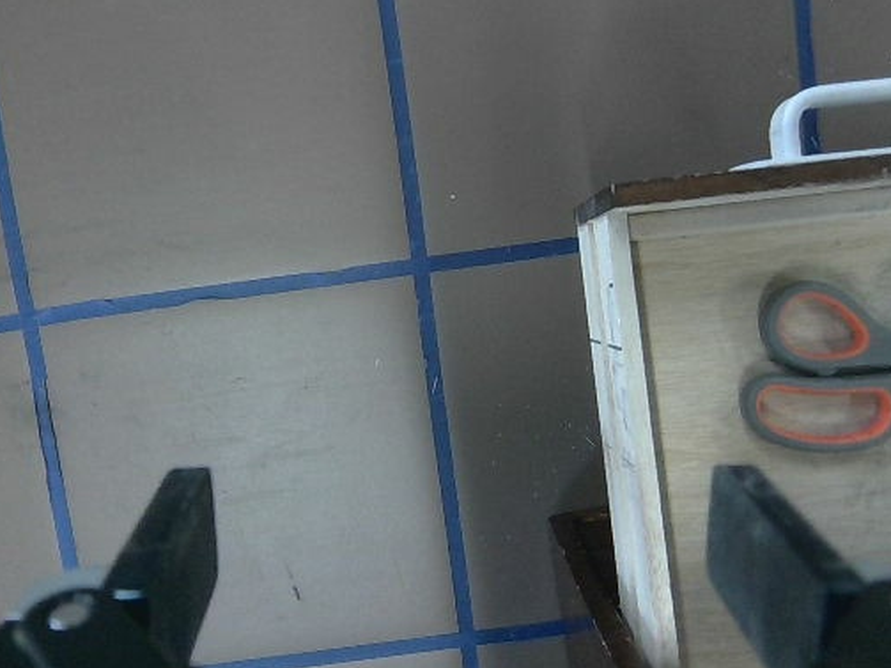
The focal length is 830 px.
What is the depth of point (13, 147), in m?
0.49
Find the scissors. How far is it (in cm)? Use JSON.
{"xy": [870, 372], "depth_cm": 38.7}
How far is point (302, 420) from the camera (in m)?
0.51
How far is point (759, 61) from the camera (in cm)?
48.6
